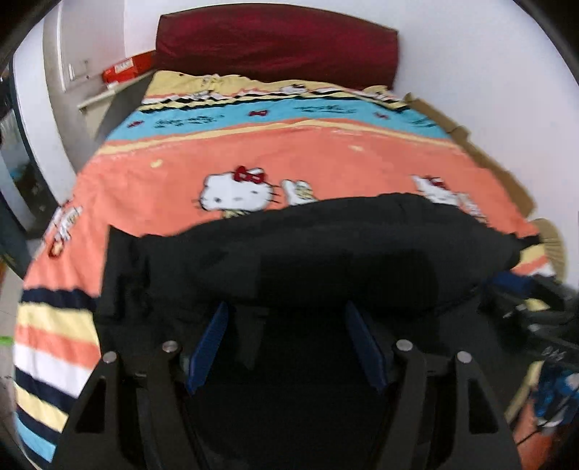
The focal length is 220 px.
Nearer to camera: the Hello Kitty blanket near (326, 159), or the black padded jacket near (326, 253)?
black padded jacket
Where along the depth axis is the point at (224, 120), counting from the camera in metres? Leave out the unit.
0.659
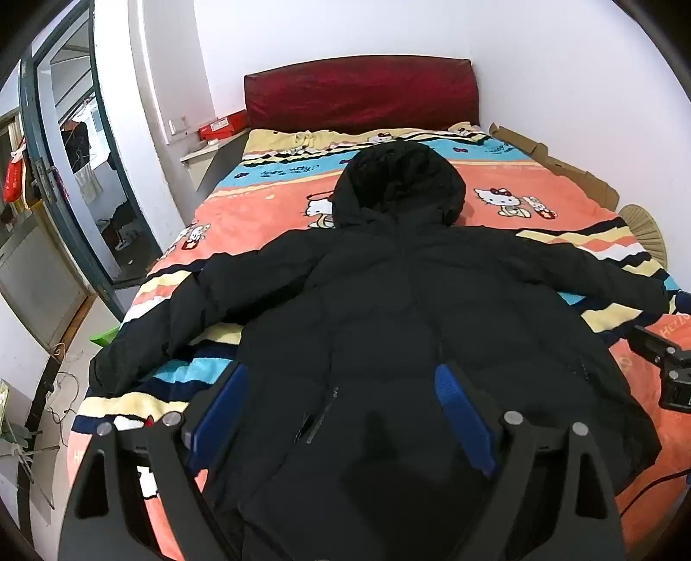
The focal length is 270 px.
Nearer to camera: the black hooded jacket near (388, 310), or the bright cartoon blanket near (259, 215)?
black hooded jacket
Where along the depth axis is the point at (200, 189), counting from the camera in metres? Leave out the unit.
1.296
